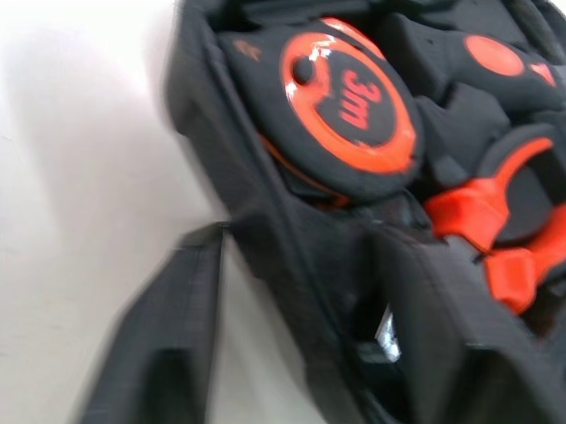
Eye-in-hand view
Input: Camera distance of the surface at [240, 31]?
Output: Close to 11.0 cm.
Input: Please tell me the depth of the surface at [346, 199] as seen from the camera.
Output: Roughly 10.3 cm from the viewpoint.
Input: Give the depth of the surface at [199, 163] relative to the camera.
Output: 10.7 cm, roughly.
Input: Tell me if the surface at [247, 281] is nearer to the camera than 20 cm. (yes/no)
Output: yes
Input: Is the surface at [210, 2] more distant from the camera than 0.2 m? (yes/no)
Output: no
